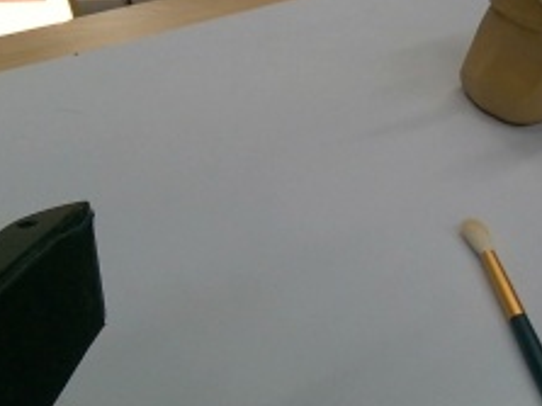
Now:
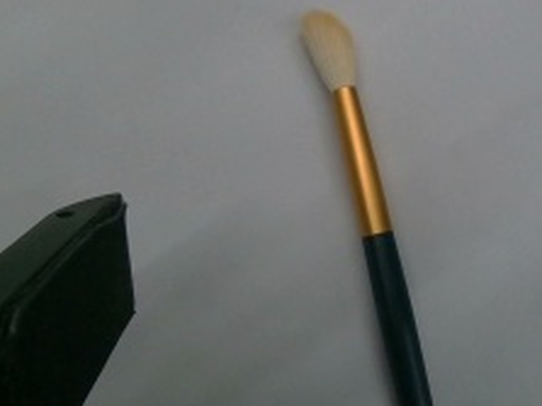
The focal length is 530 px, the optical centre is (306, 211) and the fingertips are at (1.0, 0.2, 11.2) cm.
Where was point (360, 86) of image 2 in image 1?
[496, 249]
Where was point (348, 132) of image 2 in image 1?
[493, 270]
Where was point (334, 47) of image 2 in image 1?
[478, 233]
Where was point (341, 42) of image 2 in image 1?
[482, 231]
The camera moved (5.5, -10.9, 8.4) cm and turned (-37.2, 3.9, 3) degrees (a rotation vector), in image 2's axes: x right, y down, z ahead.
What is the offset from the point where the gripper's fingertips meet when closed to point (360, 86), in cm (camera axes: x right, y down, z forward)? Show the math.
Same point in image 1: (496, 249)
Lens distortion: small
Without the rotation = (496, 249) rotated by (37.2, -3.9, -3) degrees = (479, -143)
Parallax in y = -143 - 86 = -229 px
Pixels from centre = -143 - 211 = -354 px
Depth = (focal length * move down - pixels from centre * move ahead) / parallax = (530 * (-10.9) - (-354) * 8.4) / (-229) = (-5777 - (-2973.6)) / (-229) = -2803.4 / (-229) = 12.2 cm
Right of the camera = (x - centre x) * depth / focal length = (360 - 306) * 12.2 / 530 = 1.2 cm
Down from the camera = (y - centre y) * depth / focal length = (86 - 211) * 12.2 / 530 = -2.9 cm
From the fingertips = (right, down, depth) - fingertips = (1.2, -2.9, 12.2) - (1.0, 0.2, 11.2) = (0.2, -3.1, 1.0) cm
Between the fingers? no
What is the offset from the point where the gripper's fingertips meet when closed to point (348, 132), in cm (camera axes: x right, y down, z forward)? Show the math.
Same point in image 1: (493, 270)
Lens distortion: small
Without the rotation = (493, 270) rotated by (37.2, -3.9, -3) degrees = (472, -114)
Parallax in y = -114 - 132 = -246 px
Pixels from centre = -114 - 211 = -325 px
Depth = (focal length * move down - pixels from centre * move ahead) / parallax = (530 * (-10.9) - (-325) * 8.4) / (-246) = (-5777 - (-2730)) / (-246) = -3047 / (-246) = 12.4 cm
Right of the camera = (x - centre x) * depth / focal length = (348 - 306) * 12.4 / 530 = 1.0 cm
Down from the camera = (y - centre y) * depth / focal length = (132 - 211) * 12.4 / 530 = -1.8 cm
From the fingertips = (right, down, depth) - fingertips = (1.0, -1.8, 12.4) - (1.0, 0.2, 11.2) = (0.0, -2.0, 1.2) cm
Between the fingers? no
